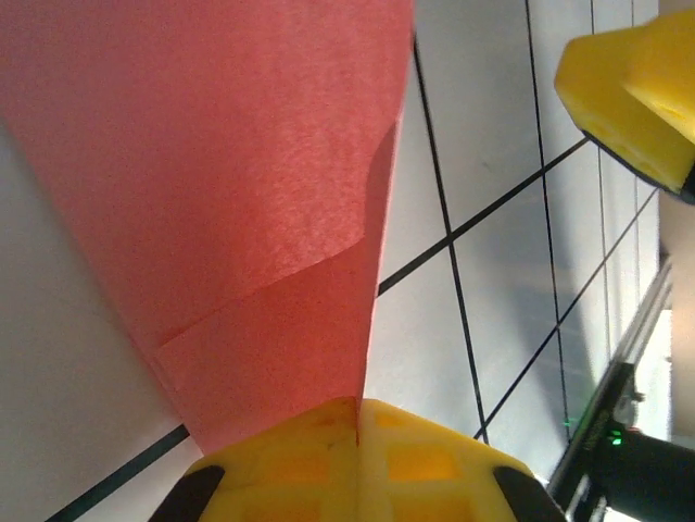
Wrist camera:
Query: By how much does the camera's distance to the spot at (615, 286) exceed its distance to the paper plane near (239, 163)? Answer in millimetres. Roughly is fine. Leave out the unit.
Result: 253
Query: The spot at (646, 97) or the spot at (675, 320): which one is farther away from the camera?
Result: spot at (675, 320)
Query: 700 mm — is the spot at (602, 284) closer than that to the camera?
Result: Yes
